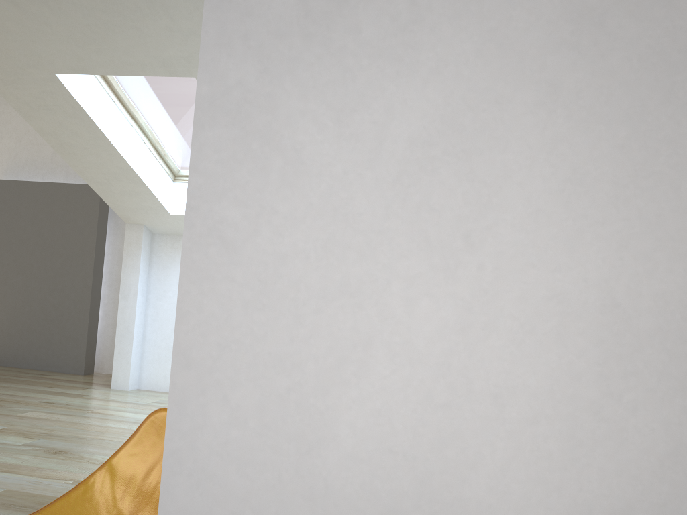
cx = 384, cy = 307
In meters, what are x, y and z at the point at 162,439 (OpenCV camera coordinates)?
(-0.54, 0.32, 1.45)

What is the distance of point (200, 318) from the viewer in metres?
0.28

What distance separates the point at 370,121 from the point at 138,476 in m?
1.39

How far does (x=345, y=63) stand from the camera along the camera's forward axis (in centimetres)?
27

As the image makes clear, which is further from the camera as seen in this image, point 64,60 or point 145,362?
point 145,362

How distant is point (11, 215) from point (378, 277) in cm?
830

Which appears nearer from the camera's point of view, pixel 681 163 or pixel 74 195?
pixel 681 163

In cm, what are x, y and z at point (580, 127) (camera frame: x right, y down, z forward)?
(8, -8, 26)

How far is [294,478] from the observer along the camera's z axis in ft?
0.89

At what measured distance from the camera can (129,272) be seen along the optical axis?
6.15 meters

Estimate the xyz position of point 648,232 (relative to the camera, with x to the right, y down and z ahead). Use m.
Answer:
(0.11, -0.03, 0.25)

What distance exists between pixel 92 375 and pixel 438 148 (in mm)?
7658

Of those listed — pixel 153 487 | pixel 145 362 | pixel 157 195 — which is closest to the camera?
pixel 153 487

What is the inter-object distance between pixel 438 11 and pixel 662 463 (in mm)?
218

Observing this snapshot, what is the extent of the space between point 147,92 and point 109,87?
29 cm

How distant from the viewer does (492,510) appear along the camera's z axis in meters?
0.26

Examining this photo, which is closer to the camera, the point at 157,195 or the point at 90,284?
the point at 157,195

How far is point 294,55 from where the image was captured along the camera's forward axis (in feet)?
0.90

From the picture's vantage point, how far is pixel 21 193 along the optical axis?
23.5 feet

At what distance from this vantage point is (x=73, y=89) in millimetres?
4364

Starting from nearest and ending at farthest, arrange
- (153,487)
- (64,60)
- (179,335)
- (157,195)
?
(179,335) → (153,487) → (64,60) → (157,195)

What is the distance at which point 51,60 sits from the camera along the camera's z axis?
159 inches

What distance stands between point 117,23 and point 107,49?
0.28 meters
